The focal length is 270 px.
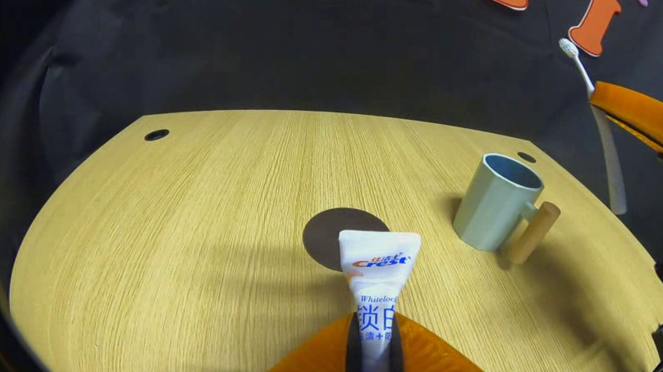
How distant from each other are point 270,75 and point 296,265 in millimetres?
451

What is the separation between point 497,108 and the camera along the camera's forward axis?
585mm

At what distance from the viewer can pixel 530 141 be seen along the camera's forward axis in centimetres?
66.4

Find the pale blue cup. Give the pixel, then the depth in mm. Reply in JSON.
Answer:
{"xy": [497, 202], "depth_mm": 238}

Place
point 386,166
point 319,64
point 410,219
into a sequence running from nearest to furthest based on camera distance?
point 410,219, point 386,166, point 319,64

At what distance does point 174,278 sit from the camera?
212 millimetres

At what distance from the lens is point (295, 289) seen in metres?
0.22

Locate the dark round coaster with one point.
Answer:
[325,240]

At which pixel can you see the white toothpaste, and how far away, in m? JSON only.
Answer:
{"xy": [377, 289], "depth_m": 0.116}

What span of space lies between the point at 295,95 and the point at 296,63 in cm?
8.7

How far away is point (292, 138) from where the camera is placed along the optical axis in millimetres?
466

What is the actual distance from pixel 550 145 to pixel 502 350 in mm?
798

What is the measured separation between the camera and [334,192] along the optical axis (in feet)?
1.15

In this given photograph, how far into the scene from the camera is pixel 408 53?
0.48m

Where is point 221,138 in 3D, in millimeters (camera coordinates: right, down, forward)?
(-203, -100, 451)

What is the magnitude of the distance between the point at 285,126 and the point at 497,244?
43.2 centimetres

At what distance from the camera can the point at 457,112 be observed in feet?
1.97

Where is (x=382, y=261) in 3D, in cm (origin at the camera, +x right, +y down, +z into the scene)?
(2.5, 4.3, 12.7)

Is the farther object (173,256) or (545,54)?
(545,54)

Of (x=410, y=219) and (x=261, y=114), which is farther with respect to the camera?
(x=261, y=114)
